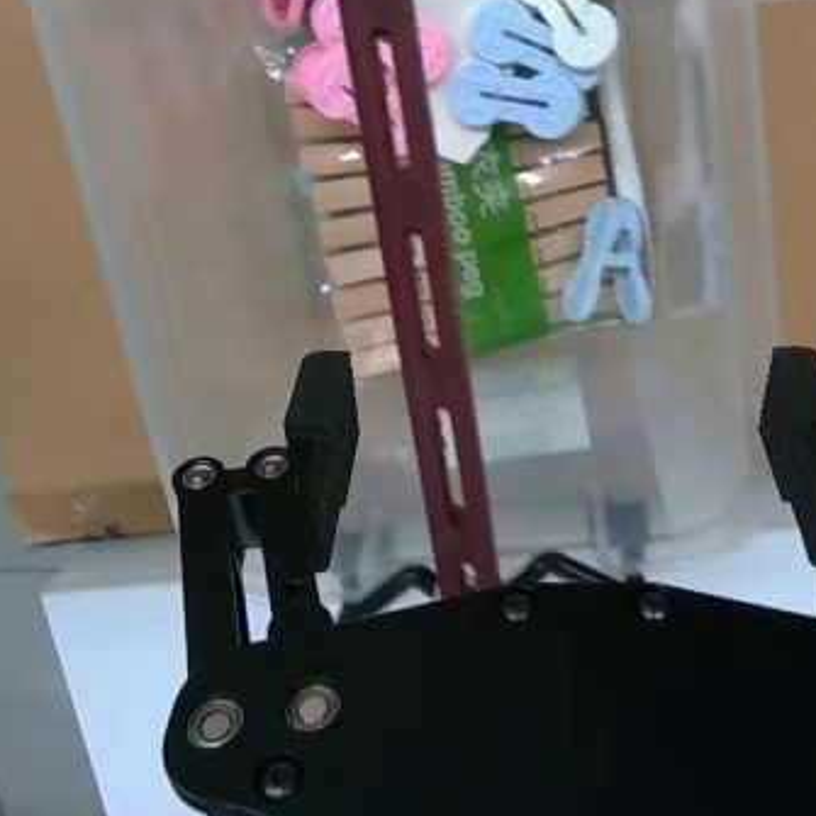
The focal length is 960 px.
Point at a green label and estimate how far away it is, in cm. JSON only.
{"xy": [502, 298], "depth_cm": 40.7}
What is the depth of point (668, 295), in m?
0.432
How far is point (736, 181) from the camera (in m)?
0.267
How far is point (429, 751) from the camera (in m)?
0.107
